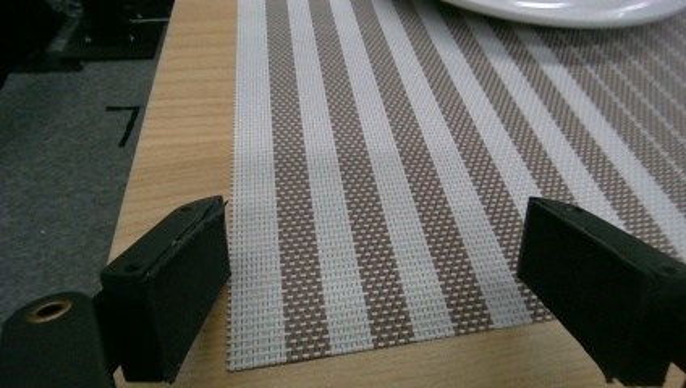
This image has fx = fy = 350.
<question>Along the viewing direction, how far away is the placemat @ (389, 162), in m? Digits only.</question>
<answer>0.128</answer>
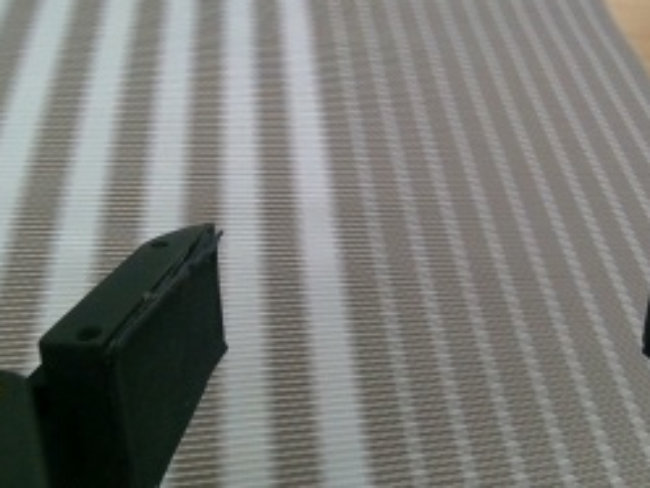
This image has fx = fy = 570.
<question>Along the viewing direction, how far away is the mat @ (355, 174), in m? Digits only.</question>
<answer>0.192</answer>
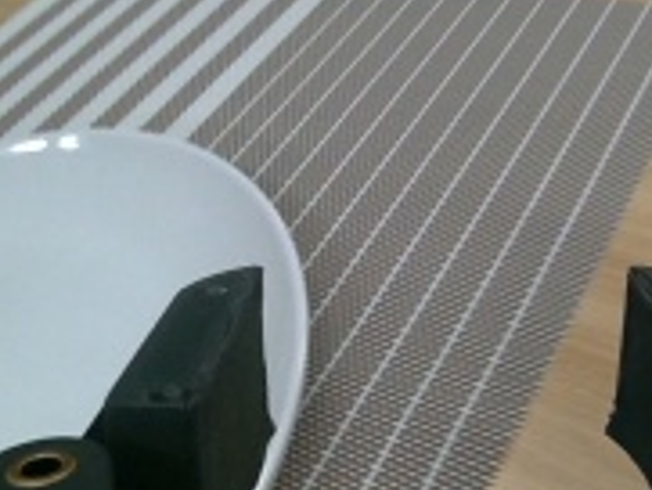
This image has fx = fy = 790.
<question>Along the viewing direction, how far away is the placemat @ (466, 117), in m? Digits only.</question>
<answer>0.257</answer>
